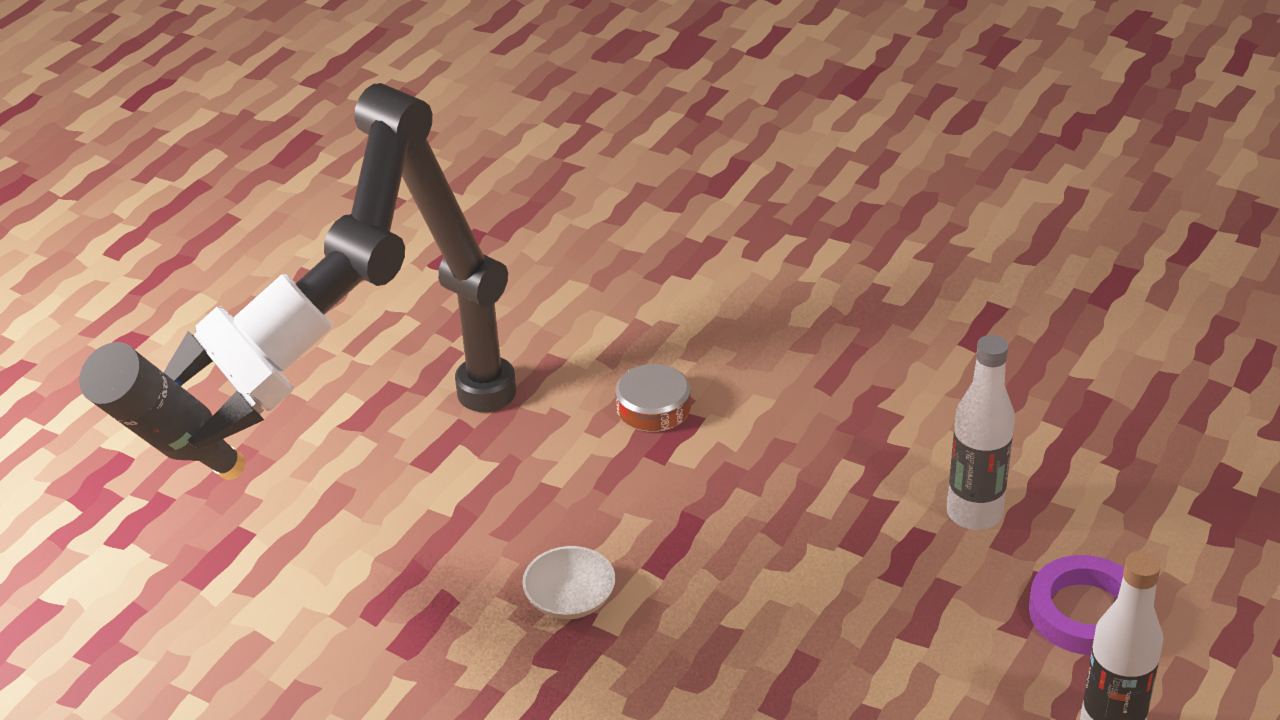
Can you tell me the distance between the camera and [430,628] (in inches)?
77.69

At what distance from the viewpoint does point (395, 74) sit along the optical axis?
278.0 cm

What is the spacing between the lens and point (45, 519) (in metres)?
2.113

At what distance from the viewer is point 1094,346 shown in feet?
7.453

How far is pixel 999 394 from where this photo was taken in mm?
1950

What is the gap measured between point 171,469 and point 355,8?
100.5cm

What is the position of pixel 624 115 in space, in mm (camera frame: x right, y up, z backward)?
(-21, 338, -2678)

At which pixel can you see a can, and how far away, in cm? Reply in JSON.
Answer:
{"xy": [653, 397], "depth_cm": 217.8}

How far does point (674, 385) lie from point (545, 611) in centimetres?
35.6

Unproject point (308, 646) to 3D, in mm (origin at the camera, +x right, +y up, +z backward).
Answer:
(-335, -290, -1961)

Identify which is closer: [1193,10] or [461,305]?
[461,305]

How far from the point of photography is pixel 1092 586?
1985mm

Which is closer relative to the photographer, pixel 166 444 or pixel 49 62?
pixel 166 444

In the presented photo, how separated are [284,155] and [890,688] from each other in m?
1.197

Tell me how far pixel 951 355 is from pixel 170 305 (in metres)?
0.953

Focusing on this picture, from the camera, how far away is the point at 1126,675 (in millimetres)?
1747

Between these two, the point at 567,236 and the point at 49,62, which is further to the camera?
the point at 49,62

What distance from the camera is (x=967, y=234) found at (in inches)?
96.25
